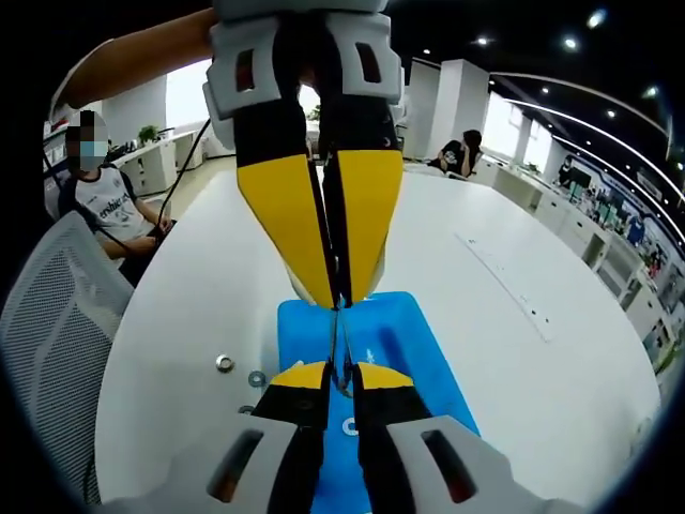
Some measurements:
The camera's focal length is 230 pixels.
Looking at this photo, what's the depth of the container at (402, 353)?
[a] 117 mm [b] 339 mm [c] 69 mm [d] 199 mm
[d] 199 mm
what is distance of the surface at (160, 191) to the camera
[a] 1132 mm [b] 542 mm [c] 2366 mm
[c] 2366 mm
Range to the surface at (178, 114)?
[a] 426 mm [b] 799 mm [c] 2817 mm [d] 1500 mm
[c] 2817 mm
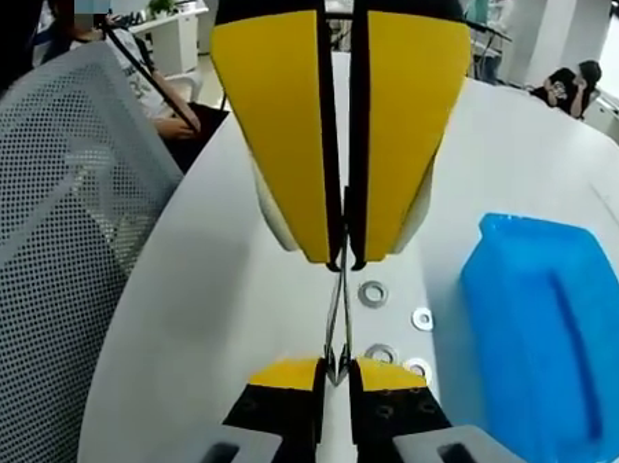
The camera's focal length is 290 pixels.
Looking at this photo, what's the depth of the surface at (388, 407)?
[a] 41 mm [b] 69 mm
[b] 69 mm
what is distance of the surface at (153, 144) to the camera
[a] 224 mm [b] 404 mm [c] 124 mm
[a] 224 mm
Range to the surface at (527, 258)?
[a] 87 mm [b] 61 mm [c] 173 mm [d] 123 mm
[c] 173 mm
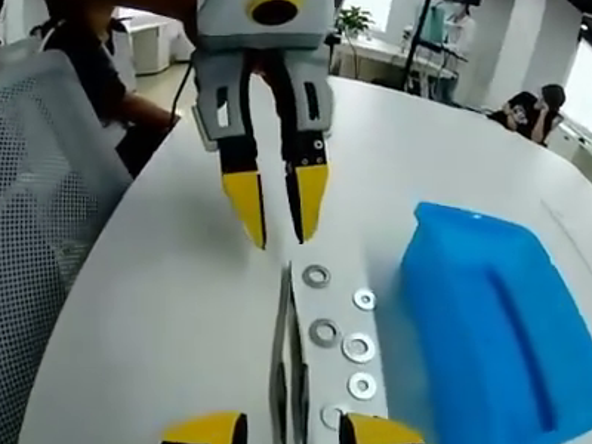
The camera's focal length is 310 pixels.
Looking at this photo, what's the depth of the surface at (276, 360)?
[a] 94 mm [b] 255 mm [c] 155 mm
[c] 155 mm
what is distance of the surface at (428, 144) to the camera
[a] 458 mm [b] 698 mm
[a] 458 mm
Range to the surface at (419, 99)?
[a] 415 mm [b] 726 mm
[b] 726 mm
